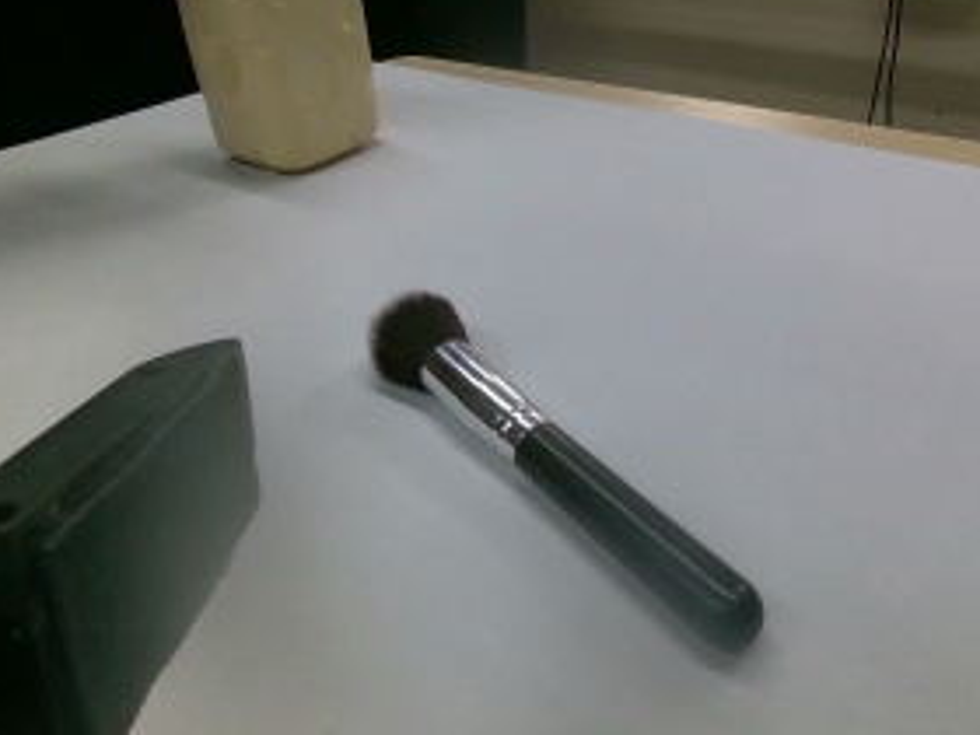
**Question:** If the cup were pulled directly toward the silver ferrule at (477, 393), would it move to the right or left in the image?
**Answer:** right

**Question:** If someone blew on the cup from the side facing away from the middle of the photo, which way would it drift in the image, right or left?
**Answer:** right

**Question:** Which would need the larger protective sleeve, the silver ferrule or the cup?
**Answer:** the cup

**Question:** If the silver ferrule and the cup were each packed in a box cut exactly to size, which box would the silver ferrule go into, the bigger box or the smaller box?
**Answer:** the smaller box

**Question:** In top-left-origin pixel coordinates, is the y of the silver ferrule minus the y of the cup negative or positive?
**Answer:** positive

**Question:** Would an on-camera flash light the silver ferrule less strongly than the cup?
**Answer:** no

